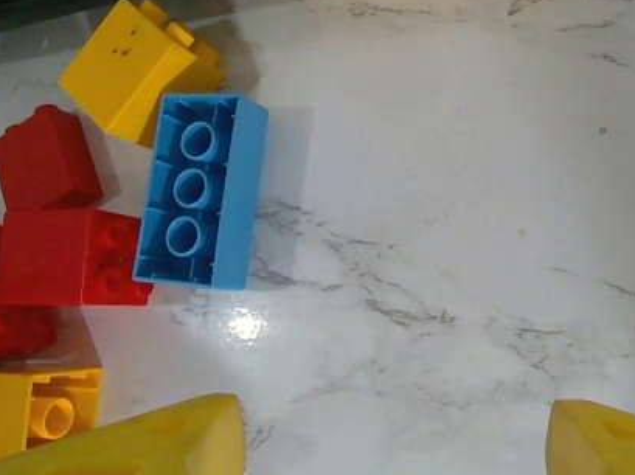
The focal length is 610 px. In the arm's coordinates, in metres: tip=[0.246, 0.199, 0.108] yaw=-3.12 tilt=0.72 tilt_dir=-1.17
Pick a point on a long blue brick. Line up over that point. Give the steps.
Long blue brick: at (199, 191)
Going straight down, the gripper lands at: (497, 384)
Gap right in the image ≈ -0.097 m
Gap up in the image ≈ 0.061 m
Image right, in the arm's axes = (cos(yaw), sin(yaw)) = (cos(-3.12), sin(-3.12)) = (-1.000, -0.022)
Image up, in the arm's axes = (-sin(yaw), cos(yaw)) = (0.022, -1.000)
Move = gap right × image right + gap up × image up = -0.097 × (-1.000, -0.022) + 0.061 × (0.022, -1.000) = (0.098, -0.059) m
New position = tip + move = (0.246, 0.199) + (0.098, -0.059) = (0.344, 0.140) m
Length of the move = √(0.098² + (-0.059)²) = 0.114 m
Lined up before the move (within 0.02 m)? 0.114 ≥ 0.02, so no
